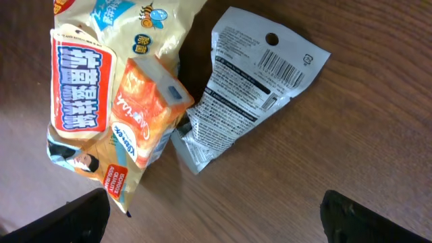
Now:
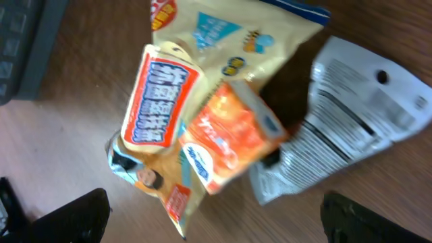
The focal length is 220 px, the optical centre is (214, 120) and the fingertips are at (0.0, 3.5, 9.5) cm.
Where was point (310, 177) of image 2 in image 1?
[222, 139]
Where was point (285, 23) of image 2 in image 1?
out of view
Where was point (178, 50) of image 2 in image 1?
[80, 32]
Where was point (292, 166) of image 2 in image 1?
[201, 130]
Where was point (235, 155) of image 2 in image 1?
[147, 125]
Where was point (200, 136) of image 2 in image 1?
[120, 114]
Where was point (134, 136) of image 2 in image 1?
[64, 123]
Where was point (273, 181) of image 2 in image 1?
[198, 150]
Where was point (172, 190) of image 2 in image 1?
[108, 170]
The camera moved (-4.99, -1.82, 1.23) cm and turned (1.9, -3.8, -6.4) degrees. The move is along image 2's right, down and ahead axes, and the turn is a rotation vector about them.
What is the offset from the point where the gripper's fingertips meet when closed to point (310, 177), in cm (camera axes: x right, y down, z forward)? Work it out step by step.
In image 1: (222, 139)
Lens distortion: small
Corrected for the turn = (222, 139) rotated by (-1.9, 3.8, 6.4) degrees = (234, 148)
Shift in x = 234 - 310 = -76 px
Pixels from centre = 234 - 214 = 20 px
Depth = (focal length × move right - pixels from centre × move ahead) / shift = (220 × (-4.99) - 20 × 1.23) / (-76) = (-1097.8 - 24.6) / (-76) = -1122.4 / (-76) = 14.8 cm
Right of the camera = (x - centre x) × depth / focal length = (310 - 214) × 14.8 / 220 = 6.5 cm
Down from the camera = (y - centre y) × depth / focal length = (177 - 120) × 14.8 / 220 = 3.8 cm
From the fingertips = (right, down, depth) - fingertips = (6.5, 3.8, 14.8) - (0.0, 3.5, 9.5) = (6.5, 0.3, 5.3) cm
Would the fingertips close on that exact spot? no
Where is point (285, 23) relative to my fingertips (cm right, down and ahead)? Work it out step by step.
In image 1: out of view, so can't triangulate
Depth by eye ≈ 13.1 cm
Right of the camera = (x - centre x) × depth / focal length = (285 - 214) × 13.1 / 220 = 4.2 cm
Down from the camera = (y - centre y) × depth / focal length = (23 - 120) × 13.1 / 220 = -5.8 cm
From the fingertips = (right, down, depth) - fingertips = (4.2, -5.8, 13.1) - (0.0, 3.5, 9.5) = (4.2, -9.3, 3.6) cm
Would the fingertips close on that exact spot? no
